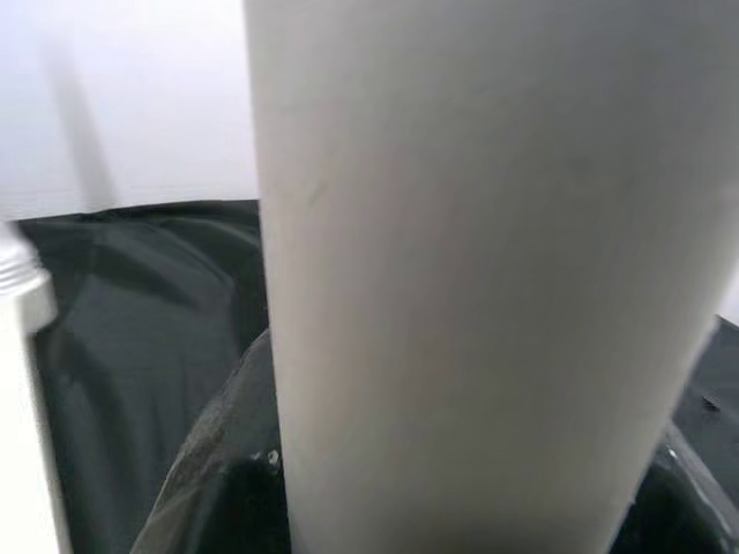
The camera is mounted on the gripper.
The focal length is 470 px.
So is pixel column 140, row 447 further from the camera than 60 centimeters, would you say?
no

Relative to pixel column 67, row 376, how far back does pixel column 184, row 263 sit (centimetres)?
approx. 13.7 centimeters

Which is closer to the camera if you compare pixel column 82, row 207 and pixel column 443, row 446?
pixel column 443, row 446

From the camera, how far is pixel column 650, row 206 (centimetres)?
approx. 4.4 centimeters

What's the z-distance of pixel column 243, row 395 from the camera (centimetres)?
approx. 6.3 centimeters

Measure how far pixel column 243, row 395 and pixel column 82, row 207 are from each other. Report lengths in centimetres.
approx. 55.1 centimeters

